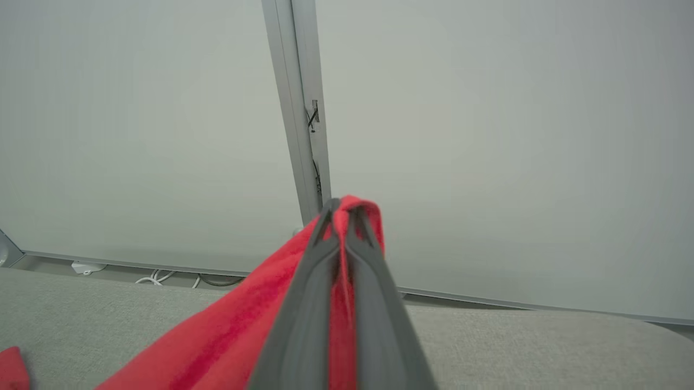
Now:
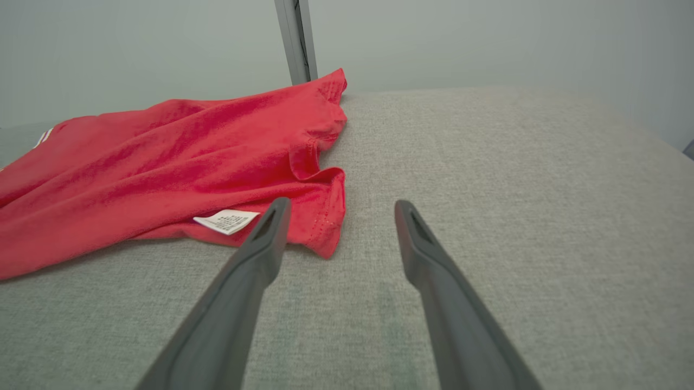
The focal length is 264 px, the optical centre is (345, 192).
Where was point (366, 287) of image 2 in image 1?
out of view
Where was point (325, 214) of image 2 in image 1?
out of view
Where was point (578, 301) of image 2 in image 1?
out of view
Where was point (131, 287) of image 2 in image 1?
out of view
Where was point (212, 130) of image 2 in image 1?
out of view
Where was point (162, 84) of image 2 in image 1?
[141, 205]
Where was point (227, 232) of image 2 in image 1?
out of view
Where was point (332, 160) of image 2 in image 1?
out of view
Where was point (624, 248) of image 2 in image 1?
out of view
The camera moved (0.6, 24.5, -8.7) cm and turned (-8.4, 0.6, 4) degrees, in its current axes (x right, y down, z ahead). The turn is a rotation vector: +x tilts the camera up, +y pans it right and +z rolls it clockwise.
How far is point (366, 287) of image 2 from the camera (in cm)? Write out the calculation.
Same point in image 1: out of view, so can't triangulate
Depth by eye ≈ 14.3 cm
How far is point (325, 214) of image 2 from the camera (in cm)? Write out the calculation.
Same point in image 1: out of view, so can't triangulate
Depth by eye ≈ 15.5 cm
